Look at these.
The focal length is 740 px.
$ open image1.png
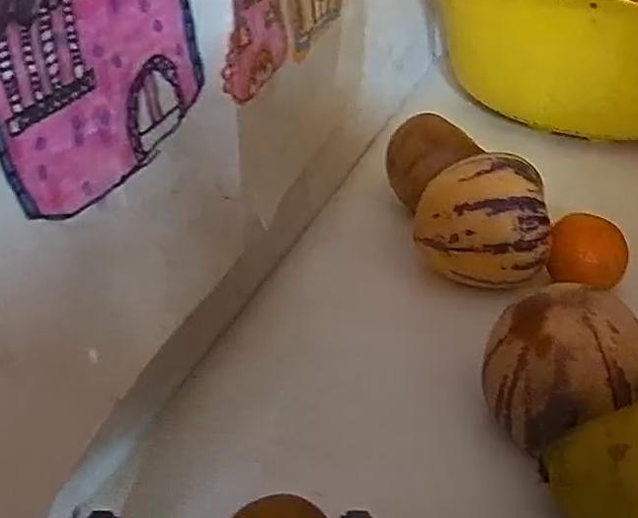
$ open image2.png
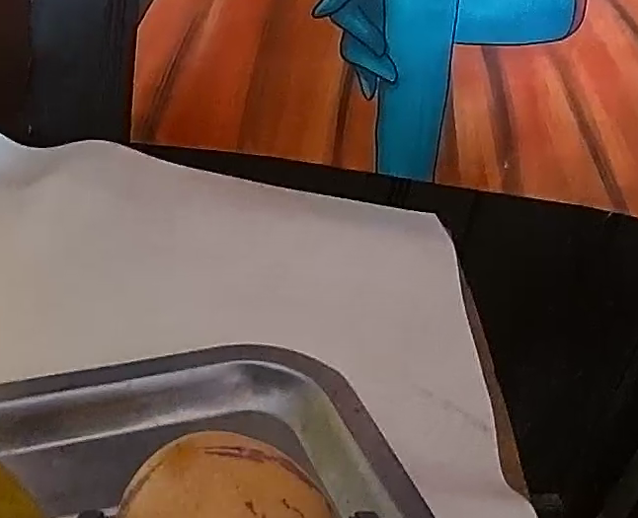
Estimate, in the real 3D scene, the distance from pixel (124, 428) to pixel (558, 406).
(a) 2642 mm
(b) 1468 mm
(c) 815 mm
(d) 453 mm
c
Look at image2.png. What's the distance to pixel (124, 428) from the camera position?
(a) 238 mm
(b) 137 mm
a
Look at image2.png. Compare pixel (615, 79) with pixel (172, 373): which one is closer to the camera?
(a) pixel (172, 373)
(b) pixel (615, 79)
a
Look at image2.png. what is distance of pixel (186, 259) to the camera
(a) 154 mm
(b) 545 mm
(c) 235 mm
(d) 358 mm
d
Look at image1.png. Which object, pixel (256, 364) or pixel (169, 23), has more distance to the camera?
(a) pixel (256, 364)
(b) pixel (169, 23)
a
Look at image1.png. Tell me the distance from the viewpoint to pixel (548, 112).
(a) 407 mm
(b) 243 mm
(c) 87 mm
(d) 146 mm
a
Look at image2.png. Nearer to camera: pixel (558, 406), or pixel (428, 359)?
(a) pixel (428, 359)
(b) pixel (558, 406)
a
